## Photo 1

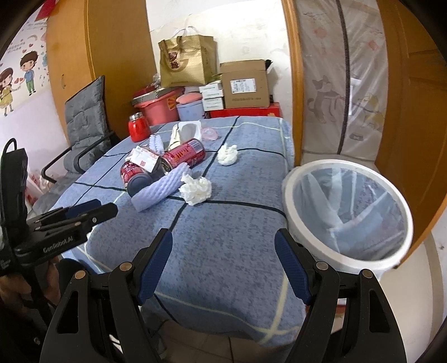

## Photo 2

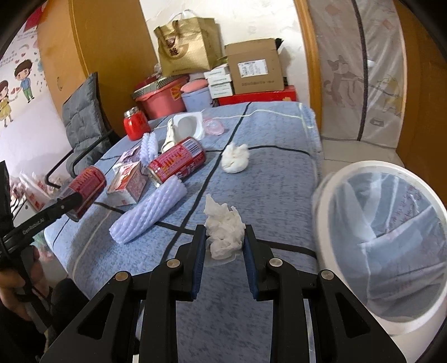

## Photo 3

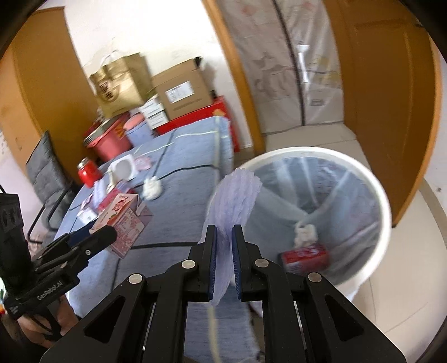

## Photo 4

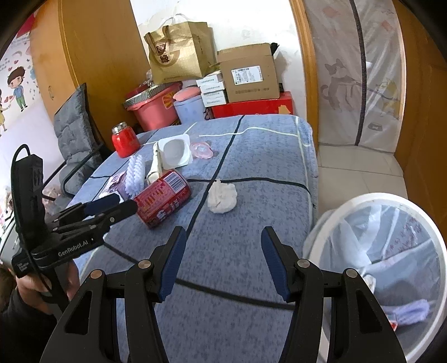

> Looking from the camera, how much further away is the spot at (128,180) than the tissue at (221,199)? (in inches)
That's about 3.2in.
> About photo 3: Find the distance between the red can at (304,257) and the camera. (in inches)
Roughly 9.5in from the viewpoint.
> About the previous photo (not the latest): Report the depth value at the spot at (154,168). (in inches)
The spot at (154,168) sits about 15.7in away.
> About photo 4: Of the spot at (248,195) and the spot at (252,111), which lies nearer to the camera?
The spot at (248,195).
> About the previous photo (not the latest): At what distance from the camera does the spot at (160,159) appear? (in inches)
Estimated at 16.7in.
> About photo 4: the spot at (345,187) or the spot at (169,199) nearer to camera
The spot at (169,199) is nearer the lens.
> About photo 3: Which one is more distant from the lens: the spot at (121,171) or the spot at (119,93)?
the spot at (119,93)
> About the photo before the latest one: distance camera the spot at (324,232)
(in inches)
That's 10.8in.
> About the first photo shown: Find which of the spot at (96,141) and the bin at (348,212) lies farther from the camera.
The spot at (96,141), it's more distant.
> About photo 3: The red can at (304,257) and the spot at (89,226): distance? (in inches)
~12.5in
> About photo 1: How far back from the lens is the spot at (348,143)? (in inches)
It's about 44.5in away.
